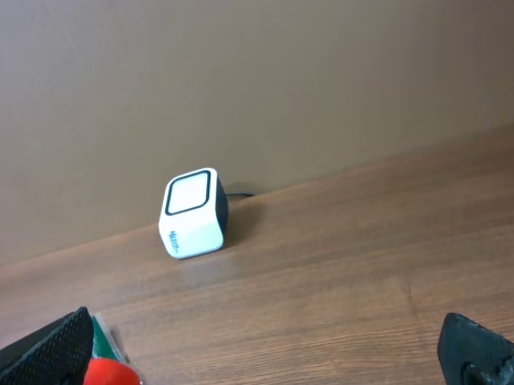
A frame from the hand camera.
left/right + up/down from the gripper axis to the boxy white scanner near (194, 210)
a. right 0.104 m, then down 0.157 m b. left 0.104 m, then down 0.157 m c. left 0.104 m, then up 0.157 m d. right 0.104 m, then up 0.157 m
b
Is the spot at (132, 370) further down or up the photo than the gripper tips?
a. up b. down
b
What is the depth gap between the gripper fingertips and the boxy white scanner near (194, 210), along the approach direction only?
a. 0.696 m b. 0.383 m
b
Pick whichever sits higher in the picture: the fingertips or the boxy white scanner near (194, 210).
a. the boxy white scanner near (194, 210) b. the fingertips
a
